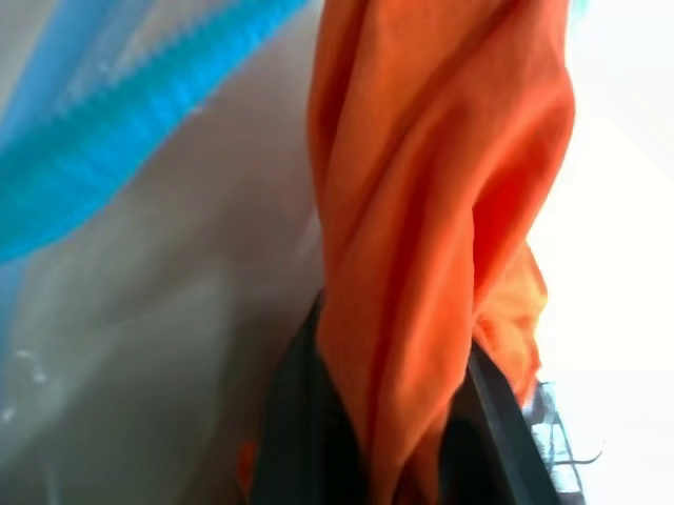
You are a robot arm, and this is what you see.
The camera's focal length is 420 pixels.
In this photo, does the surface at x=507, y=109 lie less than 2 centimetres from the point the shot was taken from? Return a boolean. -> false
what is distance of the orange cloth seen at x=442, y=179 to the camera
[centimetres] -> 5.7 centimetres
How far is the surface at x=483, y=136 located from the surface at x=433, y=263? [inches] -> 0.7 inches
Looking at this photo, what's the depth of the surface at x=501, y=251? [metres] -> 0.067 metres
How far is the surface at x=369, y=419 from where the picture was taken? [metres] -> 0.057 metres
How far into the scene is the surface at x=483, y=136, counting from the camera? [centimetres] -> 5.7 centimetres
